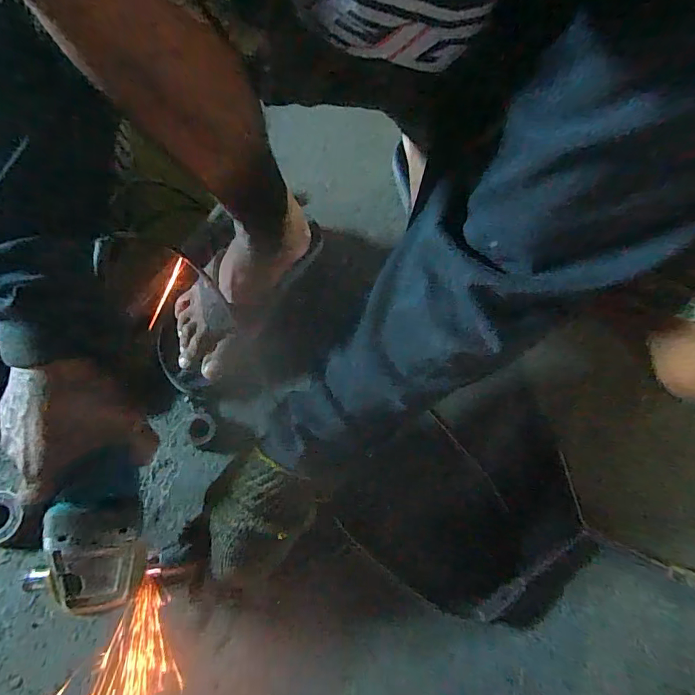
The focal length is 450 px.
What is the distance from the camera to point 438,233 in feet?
0.90

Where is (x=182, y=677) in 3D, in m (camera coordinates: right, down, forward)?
(-0.139, 0.279, 0.361)

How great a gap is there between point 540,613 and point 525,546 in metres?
0.06

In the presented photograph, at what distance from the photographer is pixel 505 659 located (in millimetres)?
373

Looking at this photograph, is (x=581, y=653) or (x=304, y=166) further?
(x=304, y=166)

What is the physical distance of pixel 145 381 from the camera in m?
0.46

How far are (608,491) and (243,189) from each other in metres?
0.45

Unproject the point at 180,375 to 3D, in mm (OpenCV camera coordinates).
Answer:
(-177, 32, 474)

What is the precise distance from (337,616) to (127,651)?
0.597 ft

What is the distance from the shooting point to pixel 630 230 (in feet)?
0.68

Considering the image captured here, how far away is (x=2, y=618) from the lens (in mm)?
387

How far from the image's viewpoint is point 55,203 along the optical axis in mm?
350

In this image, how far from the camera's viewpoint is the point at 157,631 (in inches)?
14.67

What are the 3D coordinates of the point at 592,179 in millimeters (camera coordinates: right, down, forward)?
(100, -68, 193)

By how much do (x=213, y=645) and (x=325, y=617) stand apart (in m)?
0.10

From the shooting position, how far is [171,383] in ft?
1.56

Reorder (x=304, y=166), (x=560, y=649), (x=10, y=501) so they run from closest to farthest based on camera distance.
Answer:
1. (x=560, y=649)
2. (x=10, y=501)
3. (x=304, y=166)

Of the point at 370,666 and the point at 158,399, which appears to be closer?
the point at 370,666

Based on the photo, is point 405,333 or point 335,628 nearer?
point 405,333

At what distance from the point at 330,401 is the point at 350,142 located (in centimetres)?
44.9

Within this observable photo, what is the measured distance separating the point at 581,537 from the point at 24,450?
0.47m

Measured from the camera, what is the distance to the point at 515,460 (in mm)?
458

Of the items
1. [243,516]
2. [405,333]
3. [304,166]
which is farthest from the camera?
[304,166]
